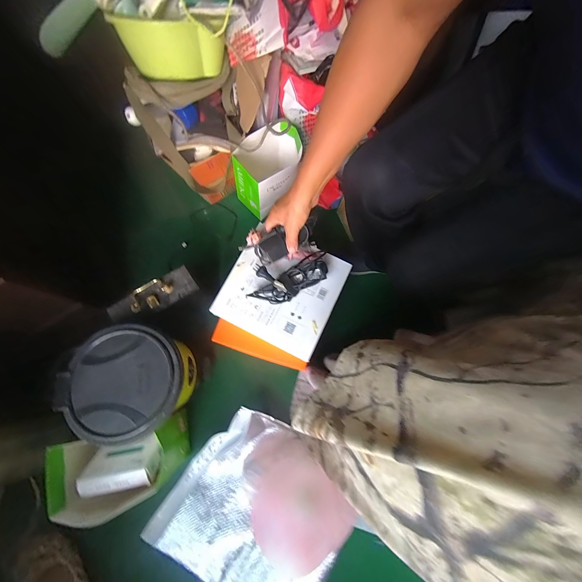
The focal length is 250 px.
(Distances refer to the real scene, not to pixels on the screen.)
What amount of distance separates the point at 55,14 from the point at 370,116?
2.384ft

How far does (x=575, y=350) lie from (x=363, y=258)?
585mm

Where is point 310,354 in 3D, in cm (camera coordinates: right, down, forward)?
(4.6, 15.5, 60.5)

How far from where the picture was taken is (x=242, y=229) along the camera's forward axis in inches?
34.69

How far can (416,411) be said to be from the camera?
0.825 ft

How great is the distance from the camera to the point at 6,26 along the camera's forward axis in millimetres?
505

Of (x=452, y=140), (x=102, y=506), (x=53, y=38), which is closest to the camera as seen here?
(x=452, y=140)

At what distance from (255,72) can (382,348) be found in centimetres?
71.6

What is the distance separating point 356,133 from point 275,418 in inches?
26.26

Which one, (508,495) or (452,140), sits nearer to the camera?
(508,495)

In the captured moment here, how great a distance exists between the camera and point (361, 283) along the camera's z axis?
82.0 centimetres

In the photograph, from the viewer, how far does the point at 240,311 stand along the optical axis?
0.624 meters

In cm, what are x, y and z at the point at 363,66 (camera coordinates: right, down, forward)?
(8.6, -26.7, 29.7)

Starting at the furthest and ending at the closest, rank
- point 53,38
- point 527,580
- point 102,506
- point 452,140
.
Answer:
point 53,38 → point 102,506 → point 452,140 → point 527,580

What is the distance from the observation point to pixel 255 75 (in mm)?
625

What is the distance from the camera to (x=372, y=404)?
29.1cm

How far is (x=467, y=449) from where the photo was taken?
0.210m

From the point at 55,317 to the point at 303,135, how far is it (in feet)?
2.851

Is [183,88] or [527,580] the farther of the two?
[183,88]

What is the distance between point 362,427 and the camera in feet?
0.922

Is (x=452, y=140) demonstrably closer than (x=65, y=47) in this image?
Yes

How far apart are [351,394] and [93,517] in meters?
0.561

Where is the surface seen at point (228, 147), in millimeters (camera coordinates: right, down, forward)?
(-176, -400, 697)
